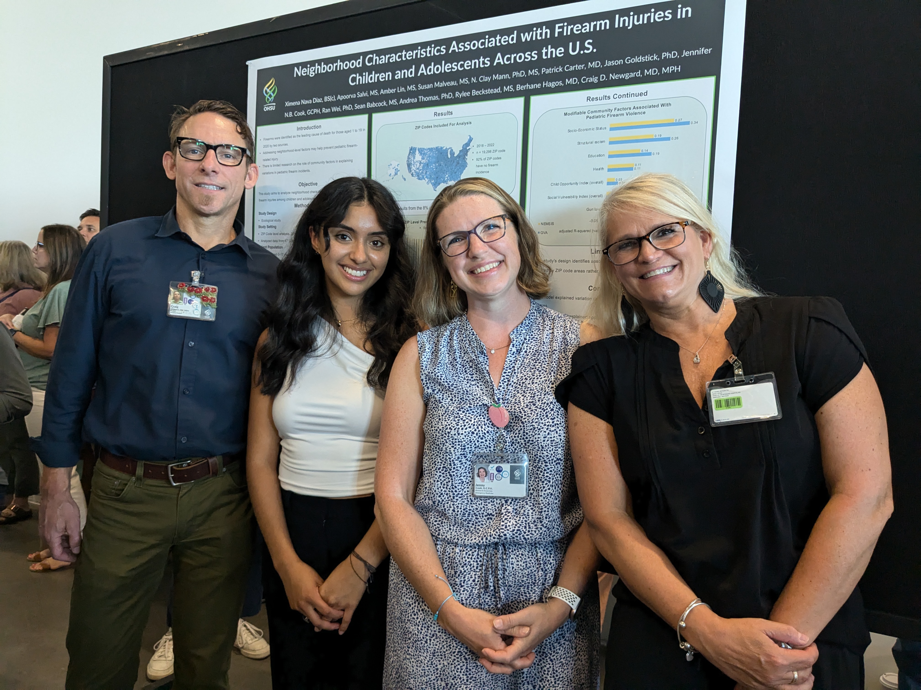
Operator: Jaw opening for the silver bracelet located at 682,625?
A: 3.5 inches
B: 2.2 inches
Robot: B: 2.2 inches
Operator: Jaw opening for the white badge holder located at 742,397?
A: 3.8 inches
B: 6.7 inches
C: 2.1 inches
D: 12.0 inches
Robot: A: 3.8 inches
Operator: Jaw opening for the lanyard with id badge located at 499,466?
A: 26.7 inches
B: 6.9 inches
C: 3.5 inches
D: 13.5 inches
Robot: C: 3.5 inches
